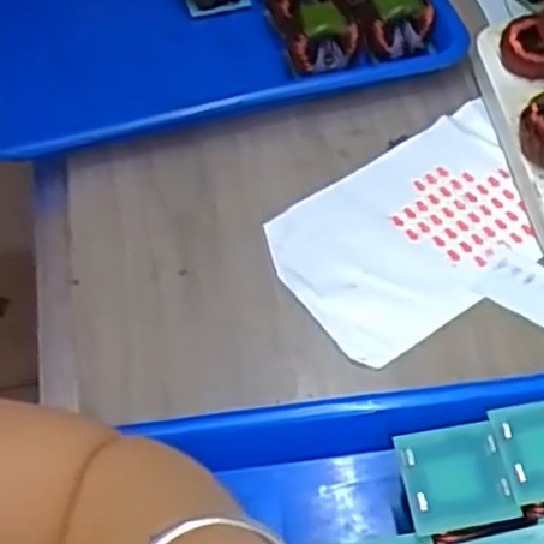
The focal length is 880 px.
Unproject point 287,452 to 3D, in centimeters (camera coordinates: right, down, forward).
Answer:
(0.8, 8.5, 42.4)

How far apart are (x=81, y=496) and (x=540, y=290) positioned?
0.920 feet

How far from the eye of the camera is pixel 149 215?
545 mm

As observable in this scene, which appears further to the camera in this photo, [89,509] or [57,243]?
[57,243]

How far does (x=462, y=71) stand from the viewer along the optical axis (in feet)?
1.885

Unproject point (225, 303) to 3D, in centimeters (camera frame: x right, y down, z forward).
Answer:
(-2.6, 1.8, 50.8)

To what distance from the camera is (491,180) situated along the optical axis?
21.17 inches

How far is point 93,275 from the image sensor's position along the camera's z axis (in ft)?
1.713

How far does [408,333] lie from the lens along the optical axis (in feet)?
1.580

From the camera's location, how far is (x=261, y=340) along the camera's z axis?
1.618 ft

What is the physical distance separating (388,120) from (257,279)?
14.9 centimetres

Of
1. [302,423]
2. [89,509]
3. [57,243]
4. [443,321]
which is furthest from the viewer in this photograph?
[57,243]

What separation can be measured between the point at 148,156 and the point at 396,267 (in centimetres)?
17.9

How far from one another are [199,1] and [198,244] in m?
0.215

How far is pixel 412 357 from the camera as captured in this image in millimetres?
469

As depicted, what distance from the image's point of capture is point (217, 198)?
545 mm

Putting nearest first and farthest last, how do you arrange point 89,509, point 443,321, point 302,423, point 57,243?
point 89,509, point 302,423, point 443,321, point 57,243

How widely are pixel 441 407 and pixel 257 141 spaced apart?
0.234 m

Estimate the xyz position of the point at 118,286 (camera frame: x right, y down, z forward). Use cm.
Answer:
(-8.7, 0.8, 51.8)

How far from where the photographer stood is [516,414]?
0.394 metres

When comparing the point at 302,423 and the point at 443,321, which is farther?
the point at 443,321

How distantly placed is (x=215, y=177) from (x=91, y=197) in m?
0.077
